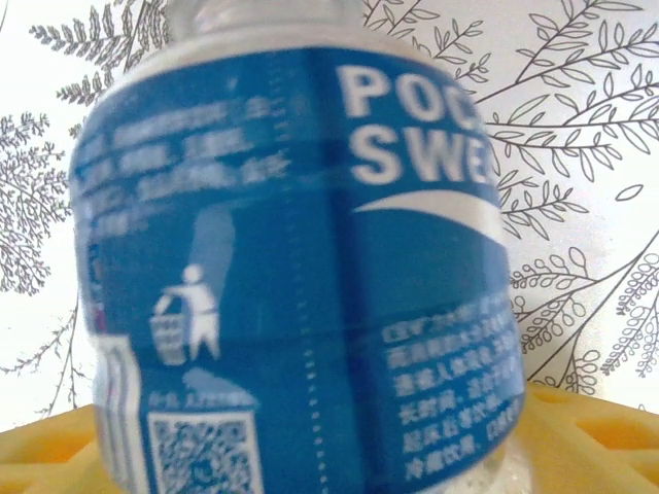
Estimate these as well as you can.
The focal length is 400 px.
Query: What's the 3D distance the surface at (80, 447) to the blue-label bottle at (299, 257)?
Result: About 55 millimetres
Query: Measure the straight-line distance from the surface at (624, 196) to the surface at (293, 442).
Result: About 85 millimetres
